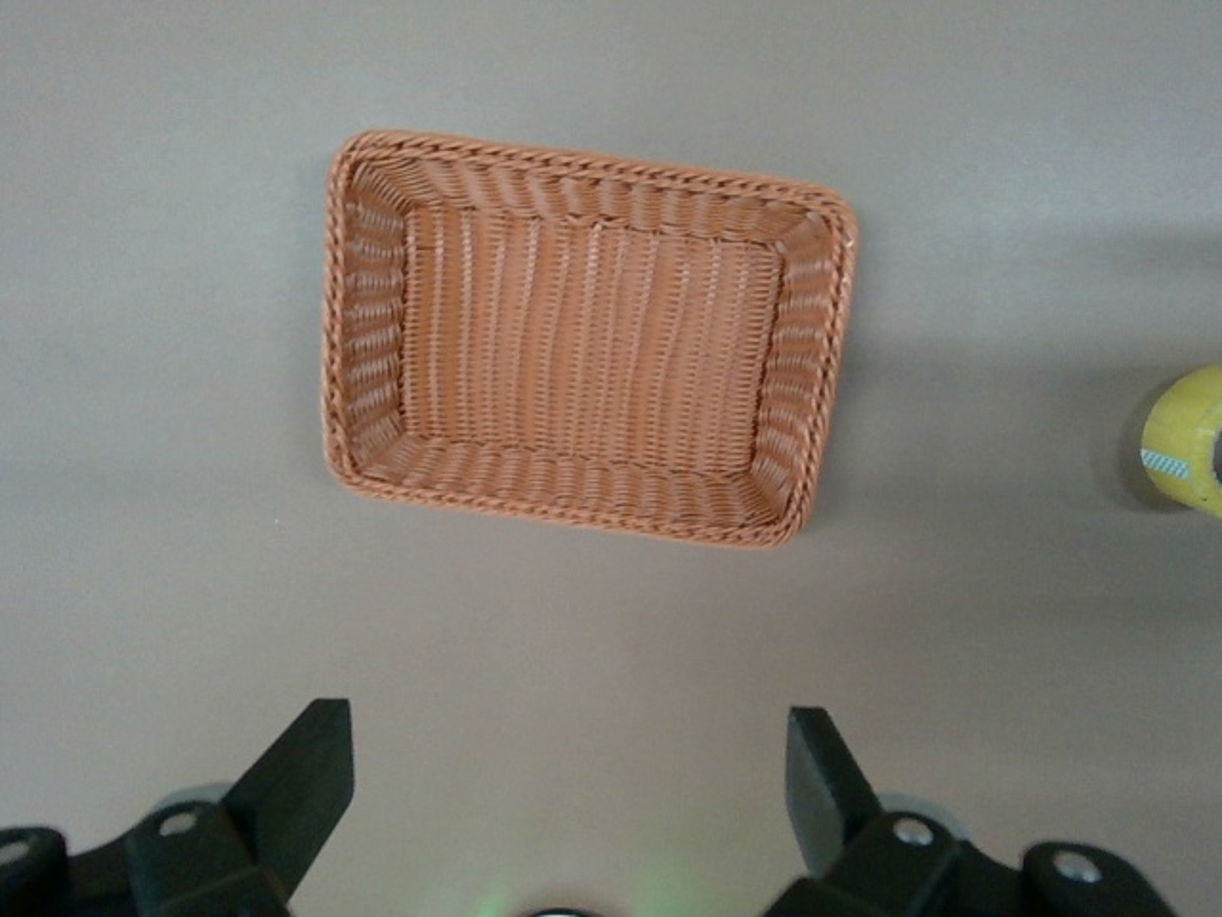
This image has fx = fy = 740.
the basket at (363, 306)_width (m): 0.241
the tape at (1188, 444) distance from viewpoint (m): 0.512
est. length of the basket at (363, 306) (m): 0.343
